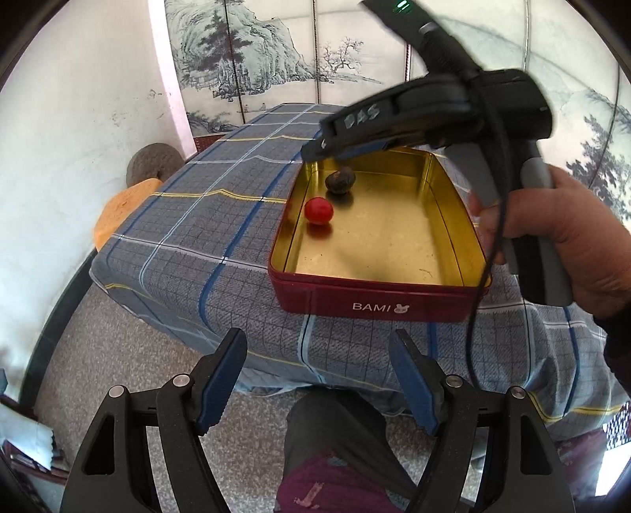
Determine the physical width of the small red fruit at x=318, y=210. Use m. Somewhere near 0.032 meters.
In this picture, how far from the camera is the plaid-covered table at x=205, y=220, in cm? Estimated at 28.3 centimeters.
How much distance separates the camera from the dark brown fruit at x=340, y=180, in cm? It's about 28.6 centimeters away.
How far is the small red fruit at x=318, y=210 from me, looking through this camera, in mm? Roughly 248 millimeters from the viewpoint.
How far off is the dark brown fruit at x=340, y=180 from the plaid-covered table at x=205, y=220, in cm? Looks like 17.9 centimeters.
